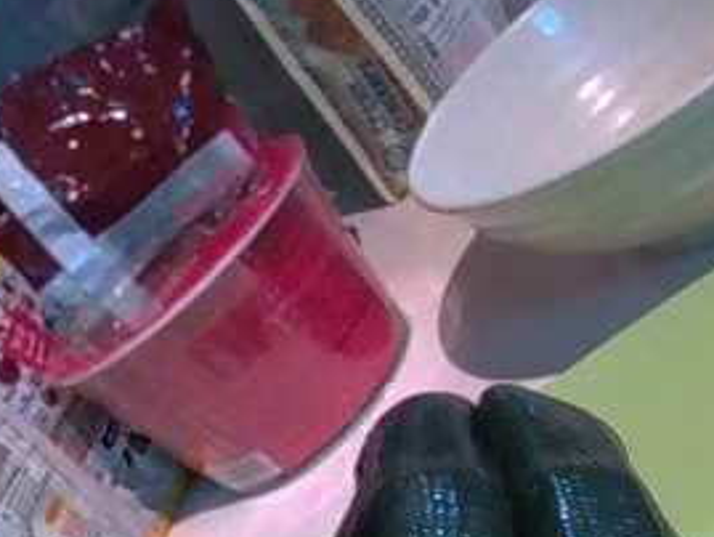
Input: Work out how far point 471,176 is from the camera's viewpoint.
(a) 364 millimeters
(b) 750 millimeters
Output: (a)
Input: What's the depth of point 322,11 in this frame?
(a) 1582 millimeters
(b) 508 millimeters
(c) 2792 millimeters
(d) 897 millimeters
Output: (b)
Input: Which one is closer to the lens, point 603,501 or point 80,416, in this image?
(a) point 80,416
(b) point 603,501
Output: (b)
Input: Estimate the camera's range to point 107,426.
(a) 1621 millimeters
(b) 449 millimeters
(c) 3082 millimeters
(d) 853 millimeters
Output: (b)
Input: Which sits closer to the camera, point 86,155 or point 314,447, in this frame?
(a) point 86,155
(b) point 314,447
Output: (b)
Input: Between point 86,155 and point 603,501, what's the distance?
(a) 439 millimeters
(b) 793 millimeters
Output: (a)
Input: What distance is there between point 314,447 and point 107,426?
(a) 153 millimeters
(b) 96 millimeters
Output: (b)
